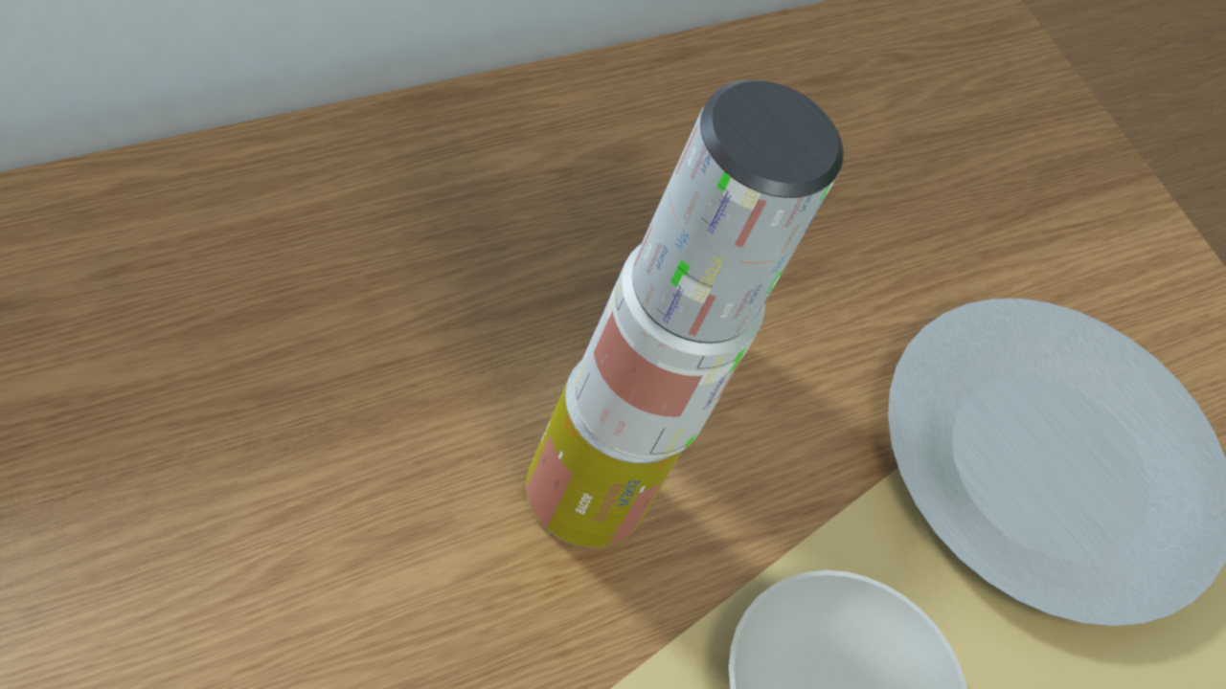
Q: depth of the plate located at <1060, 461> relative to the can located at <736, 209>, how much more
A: 37.9 cm
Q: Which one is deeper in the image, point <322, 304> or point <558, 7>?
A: point <558, 7>
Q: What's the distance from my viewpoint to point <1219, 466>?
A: 112.5 cm
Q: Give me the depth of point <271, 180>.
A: 108.3 cm
